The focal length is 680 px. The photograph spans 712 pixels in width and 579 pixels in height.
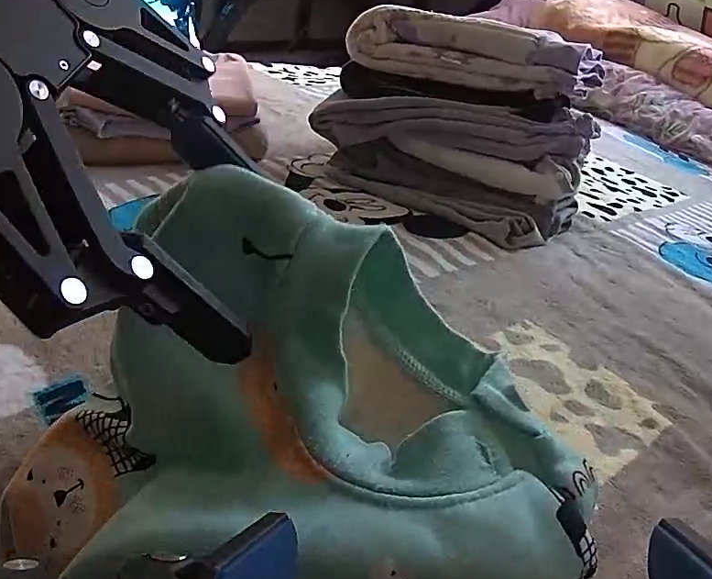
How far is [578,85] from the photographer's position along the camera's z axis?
611 mm

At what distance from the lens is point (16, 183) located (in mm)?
164

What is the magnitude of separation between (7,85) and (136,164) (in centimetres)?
53.0

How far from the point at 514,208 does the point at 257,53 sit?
1.794 metres

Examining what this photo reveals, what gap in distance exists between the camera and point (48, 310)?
0.537 feet

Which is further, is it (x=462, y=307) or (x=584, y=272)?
(x=584, y=272)

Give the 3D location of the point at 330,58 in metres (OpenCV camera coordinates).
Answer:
(-0.113, -0.832, 2.374)

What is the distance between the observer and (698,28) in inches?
60.11

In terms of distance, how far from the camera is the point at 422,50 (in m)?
0.660

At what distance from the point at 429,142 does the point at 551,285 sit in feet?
0.653

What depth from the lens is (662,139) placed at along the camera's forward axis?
1196 millimetres

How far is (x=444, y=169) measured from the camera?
664mm

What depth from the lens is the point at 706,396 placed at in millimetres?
438

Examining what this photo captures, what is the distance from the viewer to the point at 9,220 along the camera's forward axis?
0.164 metres

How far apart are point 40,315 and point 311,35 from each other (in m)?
2.346

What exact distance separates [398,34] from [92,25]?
501 mm

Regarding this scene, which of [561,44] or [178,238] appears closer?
[178,238]

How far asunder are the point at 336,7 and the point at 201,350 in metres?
2.382

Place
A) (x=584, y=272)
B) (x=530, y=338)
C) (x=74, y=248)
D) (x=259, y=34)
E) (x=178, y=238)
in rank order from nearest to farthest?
(x=74, y=248) → (x=178, y=238) → (x=530, y=338) → (x=584, y=272) → (x=259, y=34)

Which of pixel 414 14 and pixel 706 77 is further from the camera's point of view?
pixel 706 77

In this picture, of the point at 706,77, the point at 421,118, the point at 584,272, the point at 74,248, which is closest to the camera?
the point at 74,248

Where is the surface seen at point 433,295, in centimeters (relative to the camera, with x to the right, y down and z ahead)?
(5.8, 0.5, 51.1)

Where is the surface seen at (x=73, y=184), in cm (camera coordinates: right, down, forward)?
(-8.0, -3.0, 17.9)
